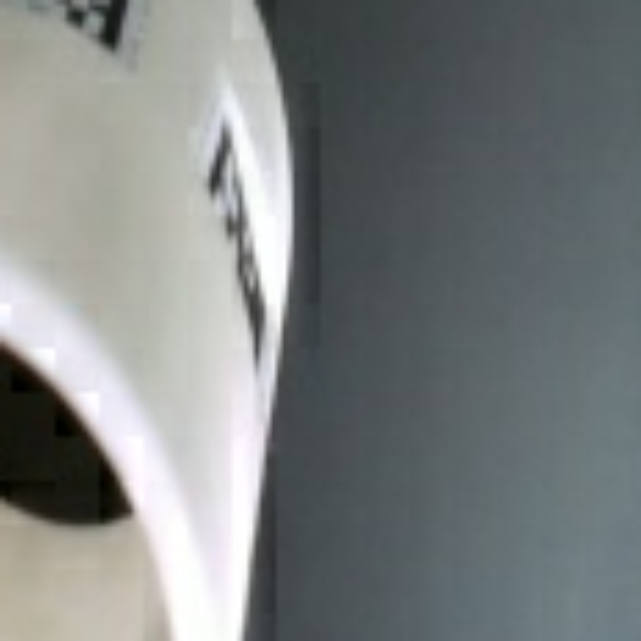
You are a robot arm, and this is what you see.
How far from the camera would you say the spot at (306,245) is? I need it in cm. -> 18.4 centimeters
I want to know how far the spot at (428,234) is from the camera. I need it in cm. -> 18.6 centimeters
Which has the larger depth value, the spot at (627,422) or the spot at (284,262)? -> the spot at (627,422)
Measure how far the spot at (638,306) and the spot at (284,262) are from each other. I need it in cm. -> 8.1 centimeters
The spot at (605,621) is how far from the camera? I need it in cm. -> 20.8 centimeters
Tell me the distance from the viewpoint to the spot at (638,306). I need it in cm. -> 19.4 centimeters
